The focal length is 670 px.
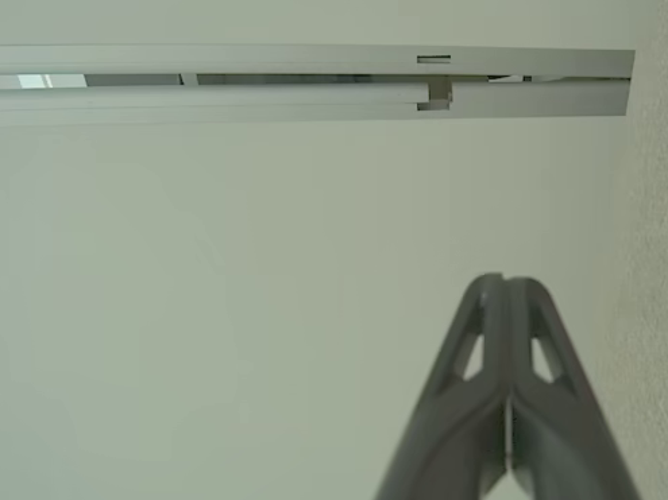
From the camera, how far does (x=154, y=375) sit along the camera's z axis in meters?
0.671

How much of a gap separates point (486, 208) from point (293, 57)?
0.189 metres

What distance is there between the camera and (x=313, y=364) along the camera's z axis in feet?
2.104

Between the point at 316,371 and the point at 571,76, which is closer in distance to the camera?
the point at 571,76

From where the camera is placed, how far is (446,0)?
45.9cm

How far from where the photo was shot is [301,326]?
0.619 m

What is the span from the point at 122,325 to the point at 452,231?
30.7cm

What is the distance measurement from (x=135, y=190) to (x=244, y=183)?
0.281ft

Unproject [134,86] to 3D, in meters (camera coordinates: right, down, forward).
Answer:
(-0.141, -0.119, 0.522)

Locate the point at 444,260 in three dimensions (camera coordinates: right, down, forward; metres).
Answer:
(0.094, 0.009, 0.565)

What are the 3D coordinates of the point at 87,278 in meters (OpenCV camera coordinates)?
(-0.203, 0.024, 0.620)

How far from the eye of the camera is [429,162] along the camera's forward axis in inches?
20.48

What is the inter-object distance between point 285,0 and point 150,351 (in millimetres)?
345

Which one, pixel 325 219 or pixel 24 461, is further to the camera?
pixel 24 461

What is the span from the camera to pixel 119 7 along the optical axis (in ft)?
1.627

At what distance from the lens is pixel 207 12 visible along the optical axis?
0.488 m

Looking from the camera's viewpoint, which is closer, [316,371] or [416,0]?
[416,0]

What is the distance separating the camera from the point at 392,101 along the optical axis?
1.640ft

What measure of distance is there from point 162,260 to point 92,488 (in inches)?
12.26

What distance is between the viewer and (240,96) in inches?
20.08

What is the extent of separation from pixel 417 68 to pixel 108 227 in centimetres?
28.4
